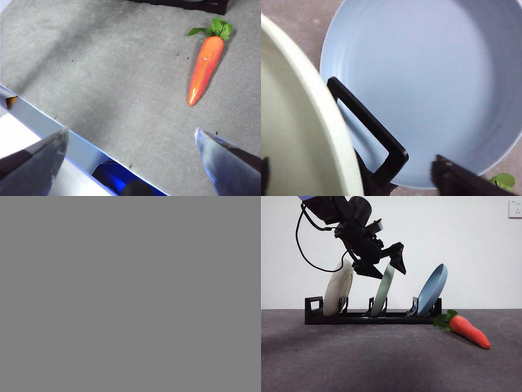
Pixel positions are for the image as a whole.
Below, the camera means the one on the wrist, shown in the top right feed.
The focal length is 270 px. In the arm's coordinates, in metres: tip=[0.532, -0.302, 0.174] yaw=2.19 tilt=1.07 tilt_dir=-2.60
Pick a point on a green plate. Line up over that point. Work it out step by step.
Green plate: at (263, 140)
Where the gripper would land: (351, 165)
Gap right in the image: about -0.051 m
Gap up in the image: about 0.029 m
Image right, in the arm's axes = (cos(yaw), sin(yaw)) = (cos(2.19), sin(2.19)) = (-0.580, 0.814)
Image up, in the arm's axes = (-sin(yaw), cos(yaw)) = (-0.814, -0.580)
Move = gap right * image right + gap up * image up = -0.051 * (-0.580, 0.814) + 0.029 * (-0.814, -0.580) = (0.006, -0.058) m
Target = tip + move = (0.532, -0.302) + (0.006, -0.058) = (0.538, -0.360) m
Length of the move = sqrt(0.006^2 + (-0.058)^2) = 0.058 m
Lined up before moving (within 0.02 m)? 0.058 >= 0.02, so no
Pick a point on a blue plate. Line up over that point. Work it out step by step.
Blue plate: at (437, 67)
Where the gripper would land: (351, 165)
Gap right in the image: about 0.086 m
Gap up in the image: about 0.130 m
Image right, in the arm's axes = (cos(yaw), sin(yaw)) = (cos(2.19), sin(2.19)) = (-0.580, 0.814)
Image up, in the arm's axes = (-sin(yaw), cos(yaw)) = (-0.814, -0.580)
Move = gap right * image right + gap up * image up = 0.086 * (-0.580, 0.814) + 0.130 * (-0.814, -0.580) = (-0.156, -0.005) m
Target = tip + move = (0.532, -0.302) + (-0.156, -0.005) = (0.376, -0.307) m
Length of the move = sqrt((-0.156)^2 + (-0.005)^2) = 0.156 m
Lined up before moving (within 0.02 m)? 0.156 >= 0.02, so no
